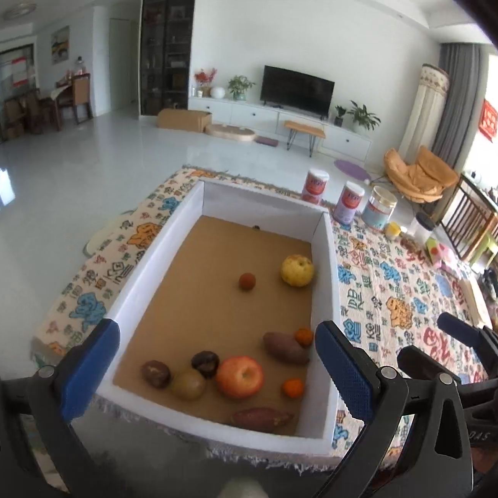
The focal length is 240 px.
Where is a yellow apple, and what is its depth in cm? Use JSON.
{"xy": [297, 270], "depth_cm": 42.8}
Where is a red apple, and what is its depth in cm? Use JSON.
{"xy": [240, 376], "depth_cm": 28.0}
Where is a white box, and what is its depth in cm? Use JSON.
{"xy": [158, 245], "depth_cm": 37.3}
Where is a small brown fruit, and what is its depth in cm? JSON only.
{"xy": [247, 281], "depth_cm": 43.1}
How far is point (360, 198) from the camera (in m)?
0.568
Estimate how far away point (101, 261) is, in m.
0.465
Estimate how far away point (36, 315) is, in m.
0.922
